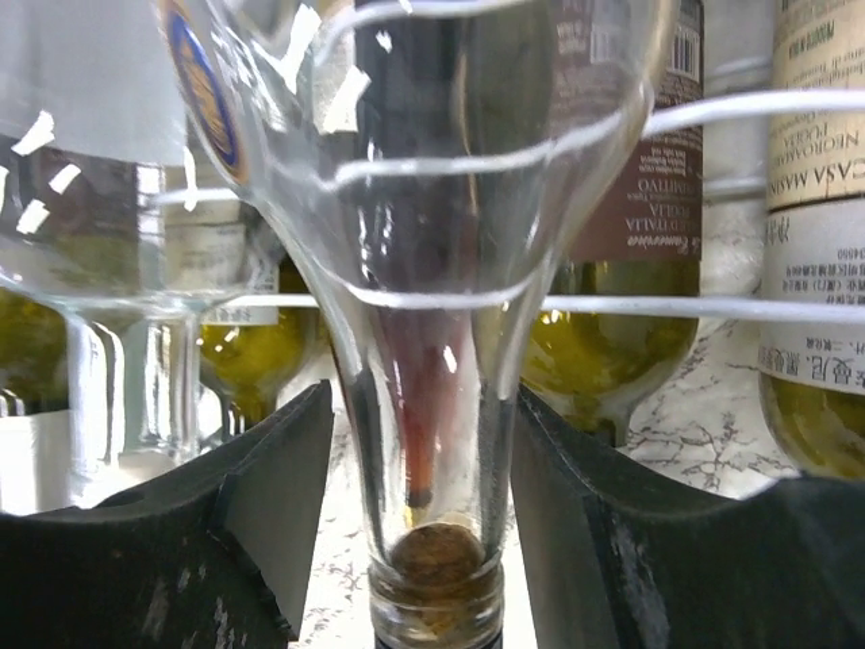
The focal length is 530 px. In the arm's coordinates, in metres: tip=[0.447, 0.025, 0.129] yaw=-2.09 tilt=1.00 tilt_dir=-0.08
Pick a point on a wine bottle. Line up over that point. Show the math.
Wine bottle: pixel (34, 391)
Spot straight below the gripper: (560, 368)
Gap right in the picture ≈ -0.141 m
Gap up in the picture ≈ -0.001 m
Picture right, in the arm's axes = (cos(yaw), sin(yaw)) = (cos(-2.09), sin(-2.09)) = (-0.496, -0.868)
Picture up, in the arm's axes = (-sin(yaw), cos(yaw)) = (0.868, -0.496)
Move = gap right * picture right + gap up * picture up = -0.141 * (-0.496, -0.868) + (-0.001) * (0.868, -0.496) = (0.069, 0.123) m
Target = tip + move = (0.447, 0.025) + (0.069, 0.123) = (0.516, 0.148) m
Distance to move = sqrt(0.069^2 + 0.123^2) = 0.141 m
Already lined up (within 0.02 m)? 0.141 >= 0.02, so no
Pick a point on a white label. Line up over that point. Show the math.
White label: pixel (241, 317)
Spot straight below the gripper: (560, 368)
Gap right in the picture ≈ -0.125 m
Gap up in the picture ≈ 0.027 m
Picture right, in the arm's axes = (cos(yaw), sin(yaw)) = (cos(-2.09), sin(-2.09)) = (-0.496, -0.868)
Picture up, in the arm's axes = (-sin(yaw), cos(yaw)) = (0.868, -0.496)
Move = gap right * picture right + gap up * picture up = -0.125 * (-0.496, -0.868) + 0.027 * (0.868, -0.496) = (0.085, 0.095) m
Target = tip + move = (0.447, 0.025) + (0.085, 0.095) = (0.532, 0.120) m
Distance to move = sqrt(0.085^2 + 0.095^2) = 0.127 m
Already lined up (within 0.02 m)? 0.127 >= 0.02, so no
